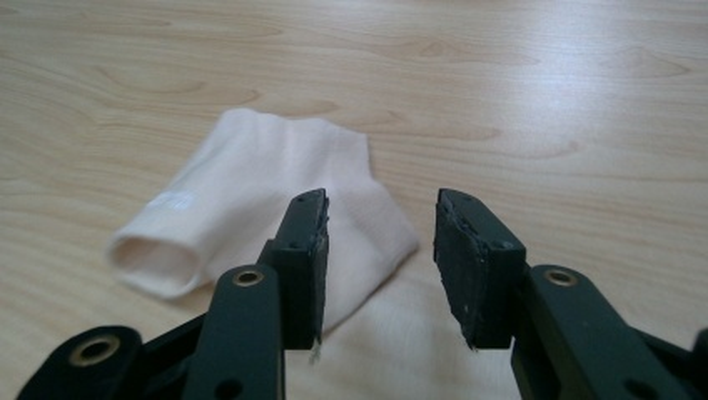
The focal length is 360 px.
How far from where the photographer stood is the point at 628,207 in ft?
0.457

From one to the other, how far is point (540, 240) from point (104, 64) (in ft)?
0.977

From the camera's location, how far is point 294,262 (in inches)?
2.85

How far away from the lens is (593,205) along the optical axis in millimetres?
142

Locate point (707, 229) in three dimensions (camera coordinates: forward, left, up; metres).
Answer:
(0.131, -0.128, -0.011)

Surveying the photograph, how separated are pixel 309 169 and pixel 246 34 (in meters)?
0.151

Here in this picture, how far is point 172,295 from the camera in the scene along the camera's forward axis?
14.2 cm

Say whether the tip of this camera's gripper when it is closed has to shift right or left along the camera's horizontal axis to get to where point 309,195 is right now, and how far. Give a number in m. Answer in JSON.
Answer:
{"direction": "left", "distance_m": 0.020}

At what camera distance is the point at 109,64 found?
256 millimetres

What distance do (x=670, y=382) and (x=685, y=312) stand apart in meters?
0.096

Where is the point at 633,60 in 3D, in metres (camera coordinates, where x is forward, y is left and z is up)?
(0.184, -0.143, 0.071)

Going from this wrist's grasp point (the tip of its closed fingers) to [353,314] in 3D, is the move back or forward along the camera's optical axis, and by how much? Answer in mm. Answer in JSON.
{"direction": "forward", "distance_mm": 19}

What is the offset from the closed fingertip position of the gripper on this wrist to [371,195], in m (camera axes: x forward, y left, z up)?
(0.039, 0.001, 0.008)

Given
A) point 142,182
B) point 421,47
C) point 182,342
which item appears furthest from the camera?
point 421,47

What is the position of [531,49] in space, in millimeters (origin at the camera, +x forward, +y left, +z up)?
(200, -99, 84)

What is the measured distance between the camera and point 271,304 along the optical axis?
6.3 centimetres

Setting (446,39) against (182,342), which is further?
(446,39)

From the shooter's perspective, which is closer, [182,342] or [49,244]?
[182,342]

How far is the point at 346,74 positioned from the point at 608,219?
0.148 metres

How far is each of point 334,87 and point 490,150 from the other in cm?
9.3

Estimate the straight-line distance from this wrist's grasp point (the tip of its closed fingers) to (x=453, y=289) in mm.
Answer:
32

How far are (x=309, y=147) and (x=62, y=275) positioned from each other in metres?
0.123

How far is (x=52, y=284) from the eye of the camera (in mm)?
157

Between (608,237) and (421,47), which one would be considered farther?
(421,47)

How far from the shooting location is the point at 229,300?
0.064m

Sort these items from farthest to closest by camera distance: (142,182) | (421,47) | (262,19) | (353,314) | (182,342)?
(262,19) > (421,47) > (142,182) > (353,314) > (182,342)

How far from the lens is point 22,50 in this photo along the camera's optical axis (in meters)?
0.286
